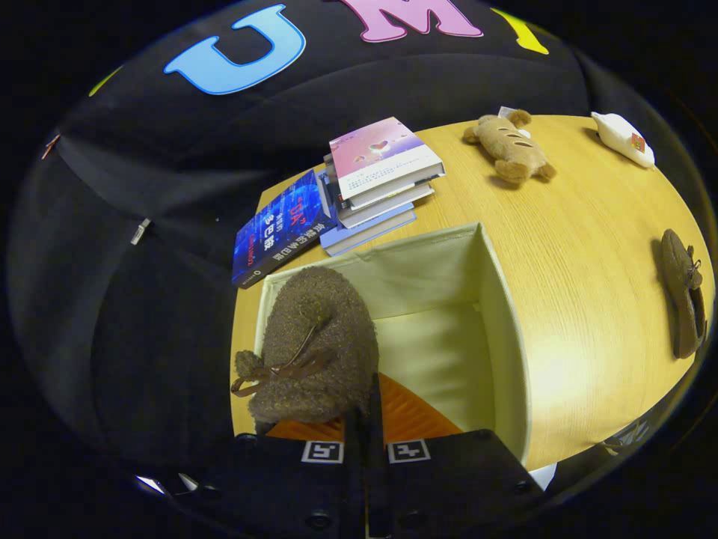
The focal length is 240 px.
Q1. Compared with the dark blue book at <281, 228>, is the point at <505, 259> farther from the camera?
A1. no

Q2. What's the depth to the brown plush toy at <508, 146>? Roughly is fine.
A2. It's 31 centimetres away.

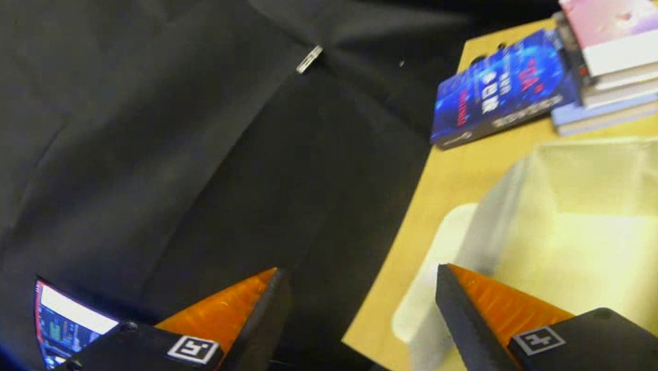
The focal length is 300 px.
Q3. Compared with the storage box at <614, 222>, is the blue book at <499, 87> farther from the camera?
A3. yes

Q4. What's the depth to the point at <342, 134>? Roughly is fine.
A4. It's 88 centimetres away.

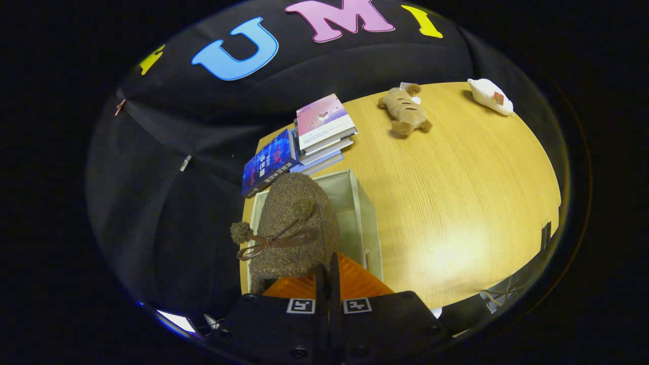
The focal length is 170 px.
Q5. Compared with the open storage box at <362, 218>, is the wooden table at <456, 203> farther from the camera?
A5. yes

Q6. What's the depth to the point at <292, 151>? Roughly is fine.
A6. It's 49 centimetres away.

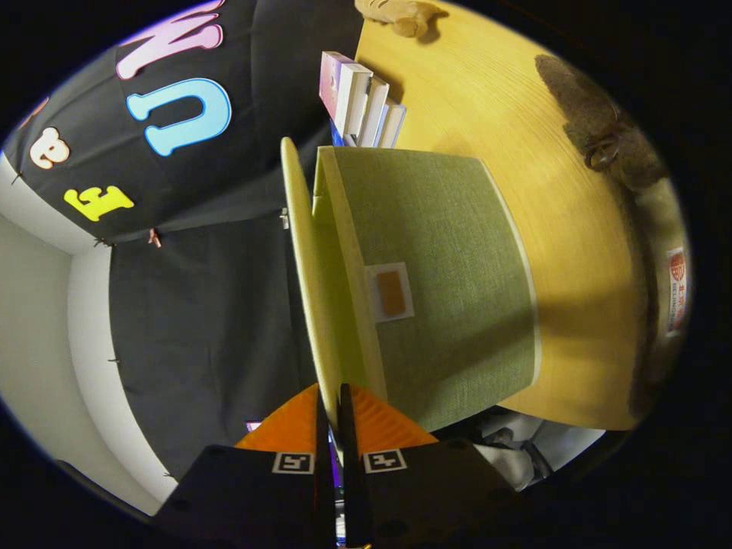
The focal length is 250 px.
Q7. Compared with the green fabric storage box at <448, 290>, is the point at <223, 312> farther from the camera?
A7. yes

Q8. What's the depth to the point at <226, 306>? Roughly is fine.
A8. It's 91 centimetres away.

